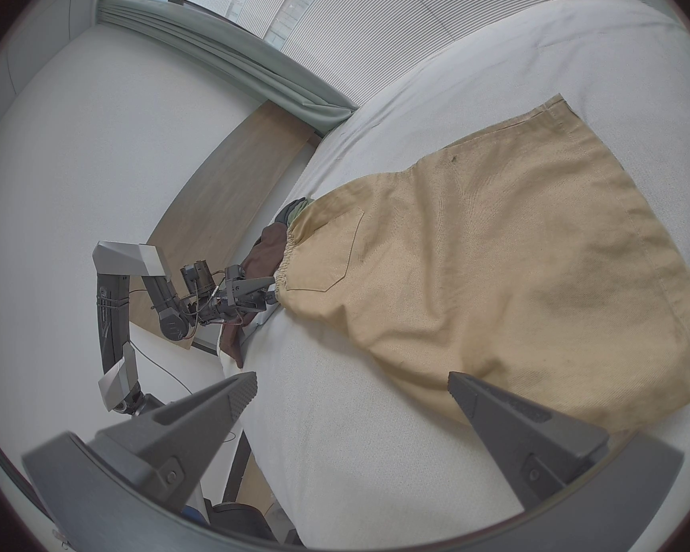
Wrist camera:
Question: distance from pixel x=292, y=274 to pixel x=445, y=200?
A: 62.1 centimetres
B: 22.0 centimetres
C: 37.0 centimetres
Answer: B

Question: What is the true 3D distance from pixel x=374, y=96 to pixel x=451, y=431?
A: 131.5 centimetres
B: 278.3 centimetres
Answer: A

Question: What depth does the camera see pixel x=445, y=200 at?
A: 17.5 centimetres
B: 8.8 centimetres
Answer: A

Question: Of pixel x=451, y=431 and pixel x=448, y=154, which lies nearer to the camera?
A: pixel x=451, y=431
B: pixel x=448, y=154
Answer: A

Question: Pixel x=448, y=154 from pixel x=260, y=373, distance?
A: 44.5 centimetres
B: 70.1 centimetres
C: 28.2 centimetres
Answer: A

